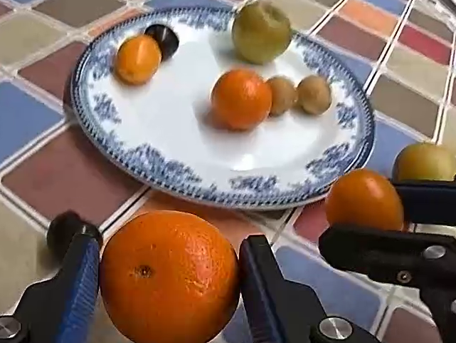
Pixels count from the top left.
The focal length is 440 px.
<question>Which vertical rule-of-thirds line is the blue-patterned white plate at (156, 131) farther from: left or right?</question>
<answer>Right.</answer>
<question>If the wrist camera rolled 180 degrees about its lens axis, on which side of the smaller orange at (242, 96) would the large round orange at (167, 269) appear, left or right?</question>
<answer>Right.</answer>
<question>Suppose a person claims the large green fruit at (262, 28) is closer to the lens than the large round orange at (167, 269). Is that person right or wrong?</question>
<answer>Wrong.</answer>
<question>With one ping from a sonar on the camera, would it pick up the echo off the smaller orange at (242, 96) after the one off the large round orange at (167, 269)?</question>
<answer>Yes.</answer>
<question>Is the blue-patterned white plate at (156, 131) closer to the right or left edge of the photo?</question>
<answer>Left.</answer>
